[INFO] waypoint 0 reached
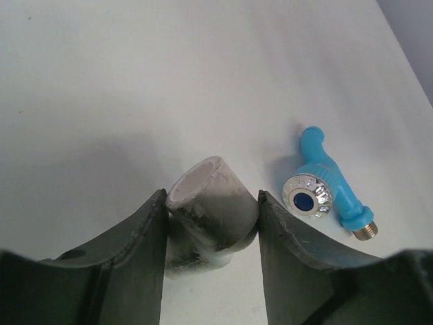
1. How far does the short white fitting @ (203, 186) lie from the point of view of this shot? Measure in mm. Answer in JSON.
{"estimate_mm": 121}
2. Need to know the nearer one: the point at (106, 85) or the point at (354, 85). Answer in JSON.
{"estimate": "point at (106, 85)"}
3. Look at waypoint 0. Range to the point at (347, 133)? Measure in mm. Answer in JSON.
{"estimate_mm": 338}
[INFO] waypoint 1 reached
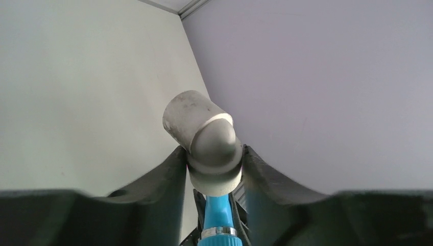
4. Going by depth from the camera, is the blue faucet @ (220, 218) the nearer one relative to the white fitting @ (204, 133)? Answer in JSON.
{"estimate": false}
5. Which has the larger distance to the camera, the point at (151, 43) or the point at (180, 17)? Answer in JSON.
{"estimate": "point at (180, 17)"}
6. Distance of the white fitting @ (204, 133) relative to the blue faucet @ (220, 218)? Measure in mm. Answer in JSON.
{"estimate_mm": 112}
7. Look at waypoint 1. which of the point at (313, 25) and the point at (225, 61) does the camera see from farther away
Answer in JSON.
{"estimate": "point at (225, 61)"}
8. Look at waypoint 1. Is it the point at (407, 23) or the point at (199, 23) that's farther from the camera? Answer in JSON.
{"estimate": "point at (199, 23)"}
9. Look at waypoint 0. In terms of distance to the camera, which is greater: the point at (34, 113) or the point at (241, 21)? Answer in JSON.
{"estimate": "point at (241, 21)"}
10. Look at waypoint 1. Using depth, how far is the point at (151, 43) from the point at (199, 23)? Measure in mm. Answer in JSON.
{"estimate_mm": 301}
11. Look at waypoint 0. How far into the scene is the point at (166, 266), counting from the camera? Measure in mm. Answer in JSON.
{"estimate_mm": 147}
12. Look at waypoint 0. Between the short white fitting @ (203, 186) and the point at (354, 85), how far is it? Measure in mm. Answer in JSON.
{"estimate_mm": 354}
